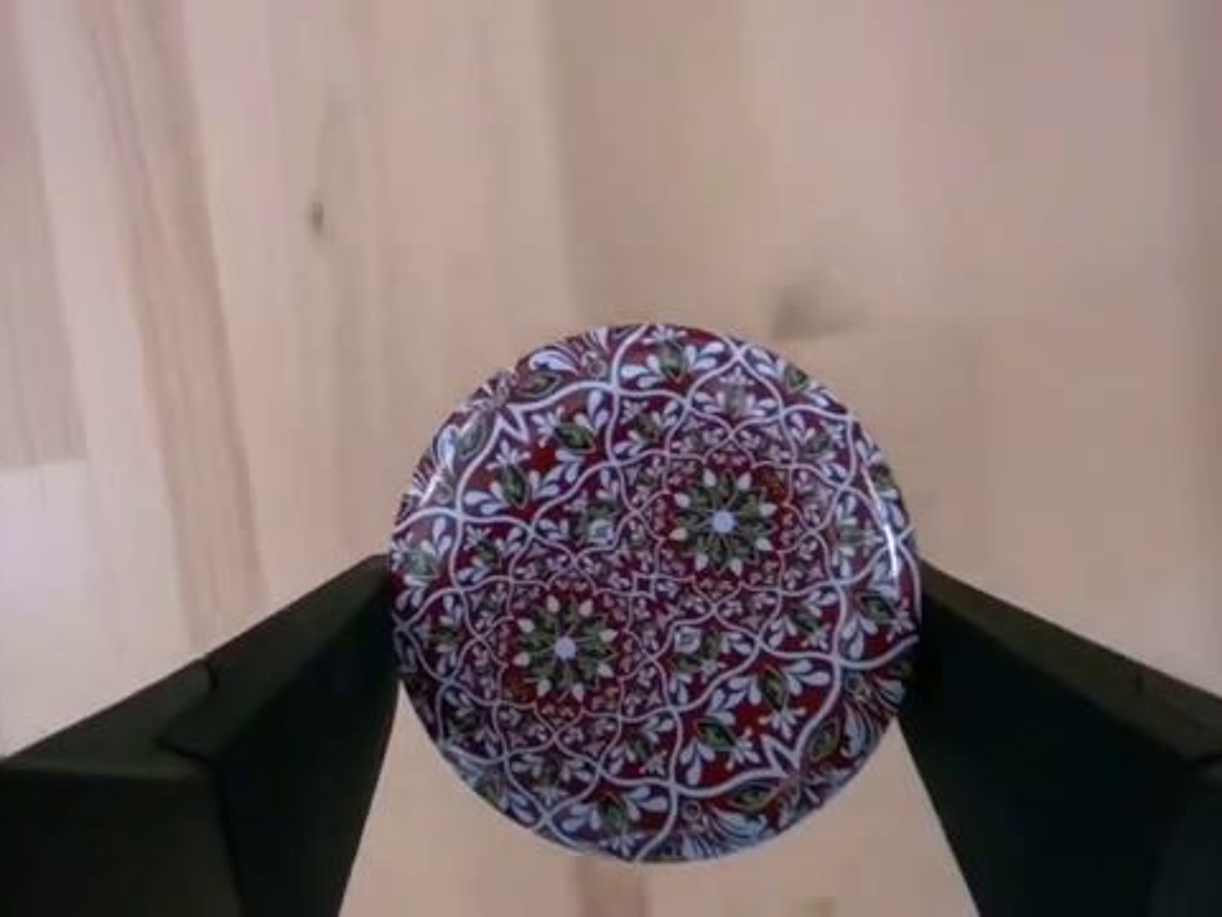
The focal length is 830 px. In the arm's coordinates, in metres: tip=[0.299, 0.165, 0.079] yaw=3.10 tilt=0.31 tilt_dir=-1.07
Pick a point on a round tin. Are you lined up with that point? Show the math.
Round tin: pixel (653, 587)
Going straight down, the gripper lands at: (652, 593)
Error right in the picture ≈ 0.001 m
Error up in the picture ≈ 0.005 m
Picture right, in the arm's axes = (cos(yaw), sin(yaw)) = (cos(3.10), sin(3.10)) = (-0.999, 0.042)
Picture up, in the arm's axes = (-sin(yaw), cos(yaw)) = (-0.042, -0.999)
Move = error right × picture right + error up × picture up = 0.001 × (-0.999, 0.042) + 0.005 × (-0.042, -0.999) = (-0.001, -0.005) m
Target = tip + move = (0.299, 0.165) + (-0.001, -0.005) = (0.298, 0.160) m
Length of the move = √((-0.001)² + (-0.005)²) = 0.005 m
Lined up (within 0.02 m)? 0.005 < 0.02, so yes
